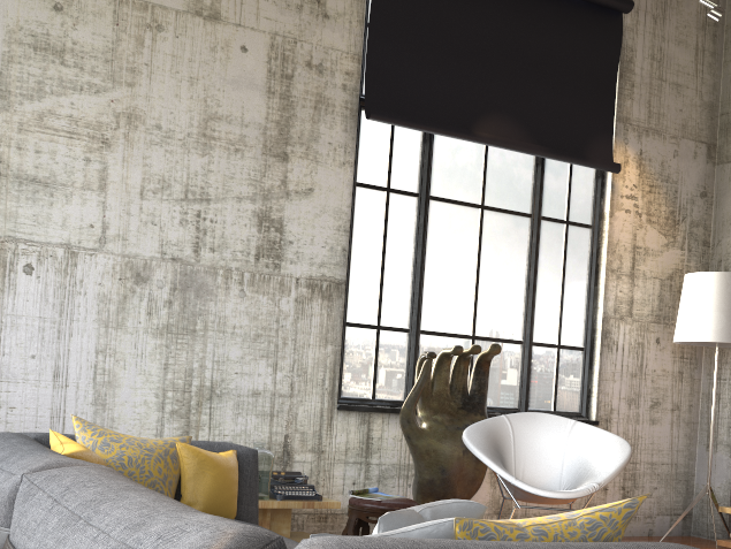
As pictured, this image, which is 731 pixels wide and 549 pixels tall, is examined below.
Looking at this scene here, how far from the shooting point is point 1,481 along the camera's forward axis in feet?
9.44

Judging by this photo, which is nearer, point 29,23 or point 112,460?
point 112,460

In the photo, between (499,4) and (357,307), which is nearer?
(357,307)

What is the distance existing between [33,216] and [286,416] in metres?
2.18

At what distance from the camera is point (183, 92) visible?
6834mm

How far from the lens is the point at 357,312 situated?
757cm

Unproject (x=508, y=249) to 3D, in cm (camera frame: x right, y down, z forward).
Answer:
(114, -20, 835)

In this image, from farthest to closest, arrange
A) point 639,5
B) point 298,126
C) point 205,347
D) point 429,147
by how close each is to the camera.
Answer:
1. point 639,5
2. point 429,147
3. point 298,126
4. point 205,347

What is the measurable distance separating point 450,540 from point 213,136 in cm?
535

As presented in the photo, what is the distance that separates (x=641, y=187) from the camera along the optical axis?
29.6 ft

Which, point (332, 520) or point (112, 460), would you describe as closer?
point (112, 460)

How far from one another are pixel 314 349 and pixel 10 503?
457 cm

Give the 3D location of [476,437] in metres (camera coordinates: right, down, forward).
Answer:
(0.70, 1.03, 6.42)

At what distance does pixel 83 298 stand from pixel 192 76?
1670mm

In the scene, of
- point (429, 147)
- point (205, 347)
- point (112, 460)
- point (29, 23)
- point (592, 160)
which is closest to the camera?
point (112, 460)

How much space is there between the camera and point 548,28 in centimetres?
849

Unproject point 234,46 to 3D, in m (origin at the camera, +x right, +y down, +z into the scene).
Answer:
(-0.90, -1.54, 7.05)

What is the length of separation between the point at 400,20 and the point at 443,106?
2.34 ft

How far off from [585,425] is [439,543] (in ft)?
16.6

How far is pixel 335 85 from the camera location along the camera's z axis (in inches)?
294

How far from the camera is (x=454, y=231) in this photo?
8073mm

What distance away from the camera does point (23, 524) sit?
2.46 m

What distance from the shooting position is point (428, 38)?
25.9 feet
